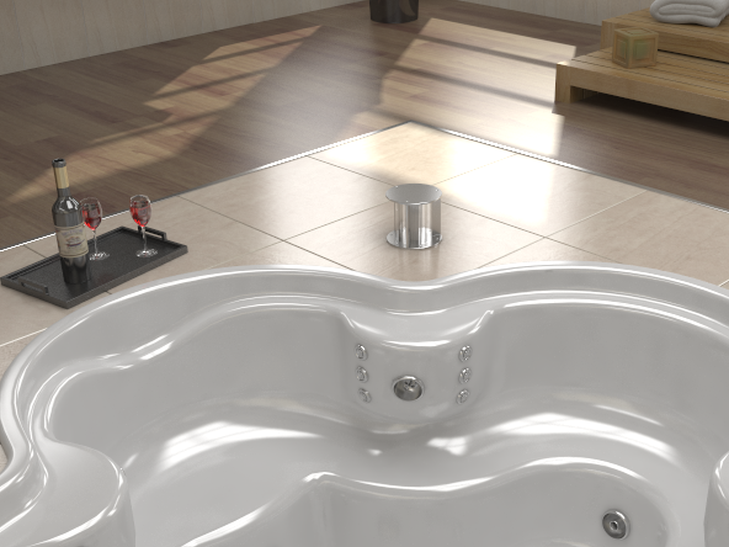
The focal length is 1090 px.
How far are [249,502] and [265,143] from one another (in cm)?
152

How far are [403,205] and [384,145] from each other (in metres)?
0.84

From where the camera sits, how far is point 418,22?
5.37 metres

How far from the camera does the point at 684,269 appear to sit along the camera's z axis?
273 cm

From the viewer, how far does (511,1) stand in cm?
558

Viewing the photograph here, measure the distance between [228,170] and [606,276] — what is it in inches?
52.7

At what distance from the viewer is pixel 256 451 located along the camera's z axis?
275 cm

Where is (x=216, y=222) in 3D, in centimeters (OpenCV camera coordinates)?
(-42, -14, 310)

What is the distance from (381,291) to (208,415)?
0.56 meters

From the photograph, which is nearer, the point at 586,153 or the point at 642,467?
the point at 642,467

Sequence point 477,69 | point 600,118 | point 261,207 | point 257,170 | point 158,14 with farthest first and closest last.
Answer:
point 158,14 > point 477,69 > point 600,118 > point 257,170 > point 261,207

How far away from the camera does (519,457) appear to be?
106 inches

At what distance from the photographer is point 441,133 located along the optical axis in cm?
378

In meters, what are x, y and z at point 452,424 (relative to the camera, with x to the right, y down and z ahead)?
(0.22, 0.38, 2.73)

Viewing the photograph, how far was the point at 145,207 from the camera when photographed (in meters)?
2.82

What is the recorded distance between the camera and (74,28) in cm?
480

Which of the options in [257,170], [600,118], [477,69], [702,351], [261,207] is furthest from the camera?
[477,69]

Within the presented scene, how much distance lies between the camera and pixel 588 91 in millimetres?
4132

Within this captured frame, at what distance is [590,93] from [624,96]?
11.0 inches

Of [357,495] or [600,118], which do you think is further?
[600,118]

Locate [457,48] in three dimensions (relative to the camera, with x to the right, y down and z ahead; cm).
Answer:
(41, -99, 488)

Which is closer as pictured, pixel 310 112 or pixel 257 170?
pixel 257 170

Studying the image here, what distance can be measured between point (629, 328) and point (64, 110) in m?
2.41
